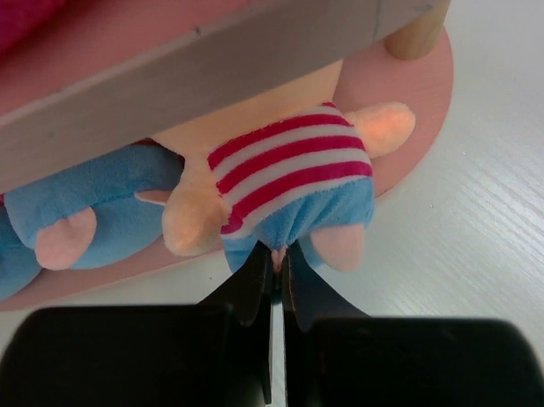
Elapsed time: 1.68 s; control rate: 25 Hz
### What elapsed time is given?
The elapsed time is 1.68 s.

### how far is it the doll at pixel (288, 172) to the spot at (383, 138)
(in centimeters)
Somewhere around 5.4 centimeters.

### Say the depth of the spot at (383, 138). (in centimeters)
Roughly 15.4 centimeters.

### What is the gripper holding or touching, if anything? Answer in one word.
Toy

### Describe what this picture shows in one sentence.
A black gripper is at a plush toy with a red-and-white striped top and blue bottoms, which sits with other blue plush on a pink shelf above a pale surface.

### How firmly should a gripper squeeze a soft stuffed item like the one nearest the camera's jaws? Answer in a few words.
Gently, without tearing the fabric

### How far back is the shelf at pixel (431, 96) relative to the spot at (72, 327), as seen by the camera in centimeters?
Roughly 15.5 centimeters farther from the camera.

